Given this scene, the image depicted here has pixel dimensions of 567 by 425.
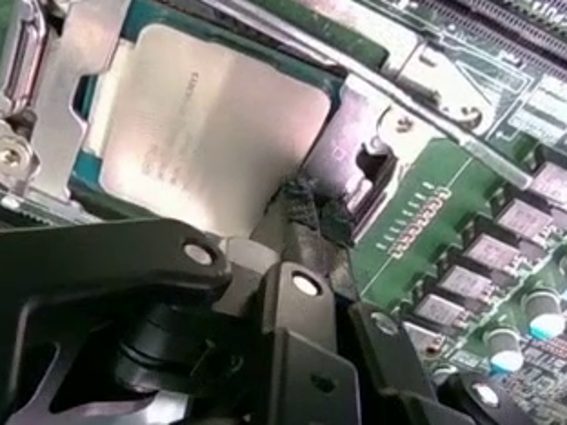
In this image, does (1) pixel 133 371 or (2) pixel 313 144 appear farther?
(2) pixel 313 144

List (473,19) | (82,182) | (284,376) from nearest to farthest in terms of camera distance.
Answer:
(284,376)
(473,19)
(82,182)

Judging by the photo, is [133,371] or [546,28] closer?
[133,371]

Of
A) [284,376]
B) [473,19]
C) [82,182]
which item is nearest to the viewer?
[284,376]

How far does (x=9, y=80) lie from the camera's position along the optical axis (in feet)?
0.48

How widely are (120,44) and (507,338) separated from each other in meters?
0.11

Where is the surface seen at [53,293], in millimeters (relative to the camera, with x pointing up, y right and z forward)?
(-10, -28, 87)

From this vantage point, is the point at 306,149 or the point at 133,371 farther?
the point at 306,149

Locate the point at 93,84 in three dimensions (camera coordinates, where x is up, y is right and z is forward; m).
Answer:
(0.025, -0.037, 0.142)

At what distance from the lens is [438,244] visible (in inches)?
6.63

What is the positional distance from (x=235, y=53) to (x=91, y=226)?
4.6 cm

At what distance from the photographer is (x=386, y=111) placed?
14.3cm

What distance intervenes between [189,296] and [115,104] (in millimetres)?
54

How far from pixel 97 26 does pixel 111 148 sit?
26mm

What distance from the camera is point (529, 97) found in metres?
0.14

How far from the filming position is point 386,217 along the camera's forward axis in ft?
0.54

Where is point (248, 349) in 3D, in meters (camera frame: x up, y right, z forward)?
(-0.020, -0.005, 0.104)

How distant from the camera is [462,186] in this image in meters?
0.16

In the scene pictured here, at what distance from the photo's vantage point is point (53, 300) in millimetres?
87

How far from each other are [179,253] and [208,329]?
1.2 centimetres

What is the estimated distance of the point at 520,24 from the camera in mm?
132

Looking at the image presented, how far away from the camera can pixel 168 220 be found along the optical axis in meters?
0.11

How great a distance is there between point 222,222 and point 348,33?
0.159 feet
